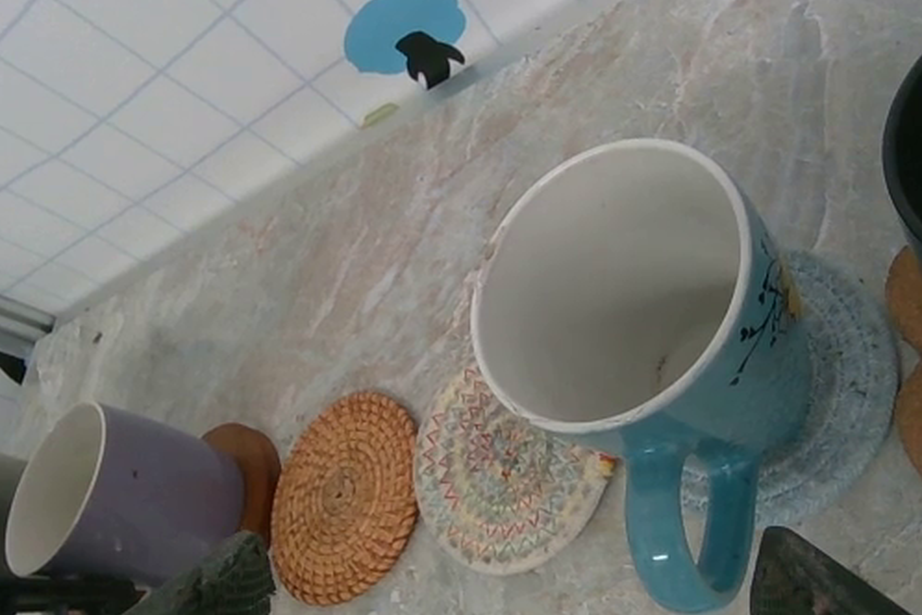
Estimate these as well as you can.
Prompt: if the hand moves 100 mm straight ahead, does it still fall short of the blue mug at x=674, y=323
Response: Yes.

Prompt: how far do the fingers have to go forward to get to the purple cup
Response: 195 mm.

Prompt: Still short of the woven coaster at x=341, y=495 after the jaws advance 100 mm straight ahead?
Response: Yes.

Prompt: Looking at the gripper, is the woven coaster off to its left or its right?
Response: Left.

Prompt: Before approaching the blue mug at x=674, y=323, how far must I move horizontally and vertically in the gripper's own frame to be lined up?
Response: 61 mm right, then 50 mm down.

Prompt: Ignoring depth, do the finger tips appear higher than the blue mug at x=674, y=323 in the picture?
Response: No.

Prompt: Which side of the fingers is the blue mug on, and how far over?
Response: 61 mm right.

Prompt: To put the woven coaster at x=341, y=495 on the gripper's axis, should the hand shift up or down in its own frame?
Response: Down.

